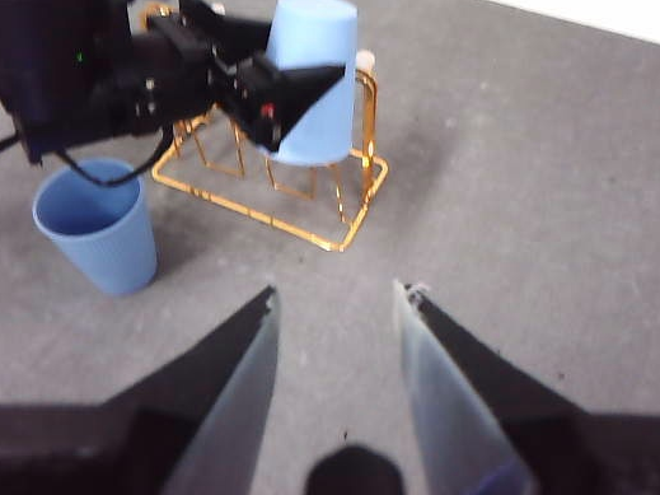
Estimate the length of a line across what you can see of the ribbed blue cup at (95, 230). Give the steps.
Real size ≈ 7.4 cm
Edges: (51, 239), (149, 220)
Size in pixels = √((149 − 51)² + (239 − 220)²) = 100 px
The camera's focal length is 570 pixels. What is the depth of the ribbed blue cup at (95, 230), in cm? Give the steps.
Distance = focal length × real size / size in pixels = 570 × 7.4 / 100 = 42.2 cm
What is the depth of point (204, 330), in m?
0.50
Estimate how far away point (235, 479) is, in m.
0.10
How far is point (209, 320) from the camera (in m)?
0.50
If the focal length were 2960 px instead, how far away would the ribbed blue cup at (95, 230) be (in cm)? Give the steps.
Distance = focal length × real size / size in pixels = 2960 × 7.4 / 100 = 219.0 cm
